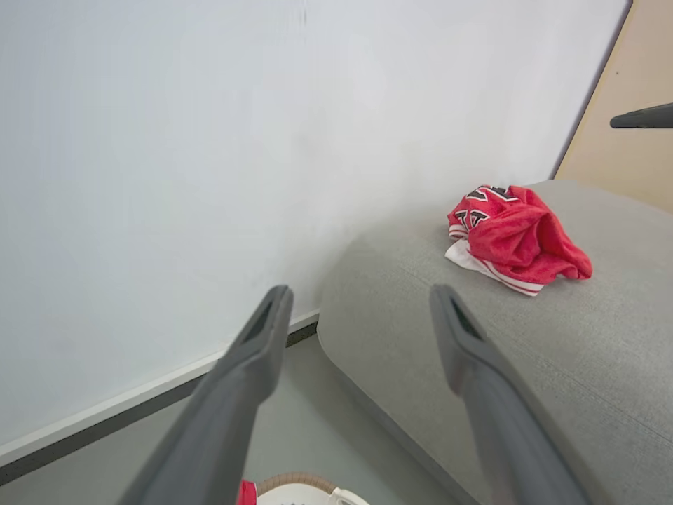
the wall at (x=113, y=174) camera range: 392 mm
closer: the basket at (x=294, y=482) or the point at (x=184, y=229): the basket at (x=294, y=482)
Euclidean the point at (x=184, y=229)–the sofa at (x=604, y=365): 542 mm
d(the basket at (x=294, y=482), the point at (x=338, y=40)): 593 mm
the sofa at (x=604, y=365) depth value: 345 mm
distance between the point at (x=234, y=252) and the wall at (x=113, y=174): 203 mm
the point at (x=651, y=376) camera range: 331 mm
